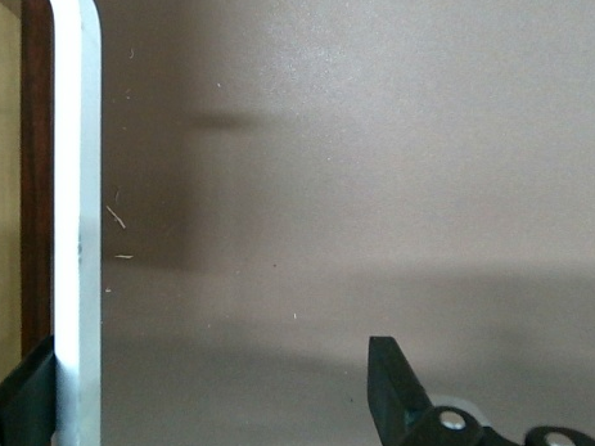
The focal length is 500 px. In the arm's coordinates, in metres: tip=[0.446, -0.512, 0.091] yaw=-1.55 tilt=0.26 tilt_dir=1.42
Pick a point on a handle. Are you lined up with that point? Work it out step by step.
Handle: at (77, 205)
Spot straight below the gripper: (284, 269)
Offset right in the image ≈ -0.024 m
Offset up in the image ≈ 0.053 m
Image right, in the arm's axes = (cos(yaw), sin(yaw)) = (cos(-1.55), sin(-1.55)) = (0.021, -1.000)
Image up, in the arm's axes = (-sin(yaw), cos(yaw)) = (1.000, 0.021)
Move = offset right * image right + offset up * image up = -0.024 * (0.021, -1.000) + 0.053 * (1.000, 0.021) = (0.052, 0.025) m
Target = tip + move = (0.446, -0.512) + (0.052, 0.025) = (0.498, -0.487) m
Distance to move = sqrt(0.052^2 + 0.025^2) = 0.058 m
Lined up (within 0.02 m)? 0.058 >= 0.02, so no
